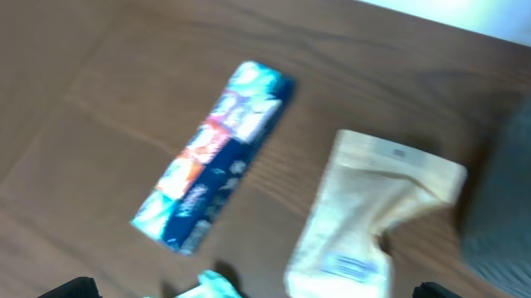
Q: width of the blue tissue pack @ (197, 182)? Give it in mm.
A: 81 mm
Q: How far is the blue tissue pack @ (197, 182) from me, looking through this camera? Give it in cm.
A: 40.1 cm
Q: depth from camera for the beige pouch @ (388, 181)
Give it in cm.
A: 38.9 cm
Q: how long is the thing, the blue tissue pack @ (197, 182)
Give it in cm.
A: 26.7 cm
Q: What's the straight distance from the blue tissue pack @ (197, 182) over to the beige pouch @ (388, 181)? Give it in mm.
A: 229 mm
